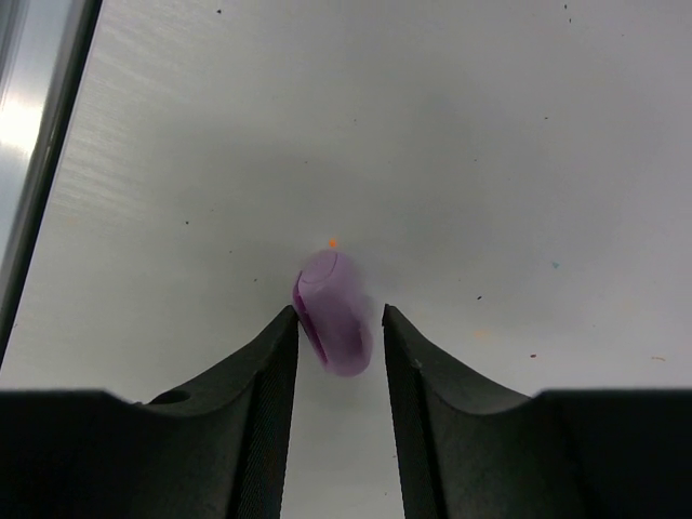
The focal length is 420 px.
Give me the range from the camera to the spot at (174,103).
About 114 millimeters.
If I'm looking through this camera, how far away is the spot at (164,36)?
About 107 millimeters.
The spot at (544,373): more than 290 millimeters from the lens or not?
No.
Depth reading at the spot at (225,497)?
About 66 millimeters.
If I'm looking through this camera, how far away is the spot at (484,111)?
About 145 millimeters.
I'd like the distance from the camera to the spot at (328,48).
About 121 millimeters.
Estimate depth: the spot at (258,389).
About 84 millimeters.
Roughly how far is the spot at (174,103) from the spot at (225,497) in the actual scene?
About 97 millimeters.
